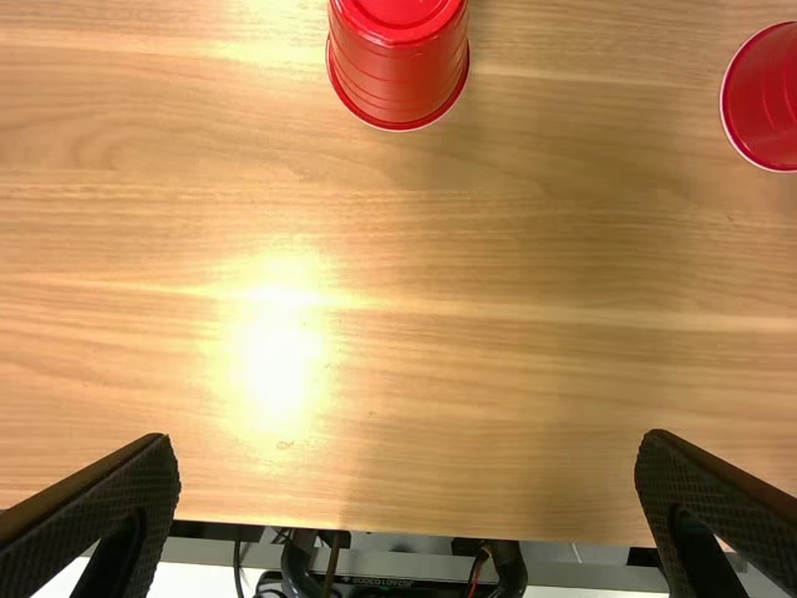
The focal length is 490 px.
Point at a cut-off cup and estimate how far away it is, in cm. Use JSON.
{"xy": [762, 99], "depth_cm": 30.3}
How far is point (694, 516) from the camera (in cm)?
6.7
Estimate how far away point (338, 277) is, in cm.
34.3
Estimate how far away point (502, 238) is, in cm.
34.1
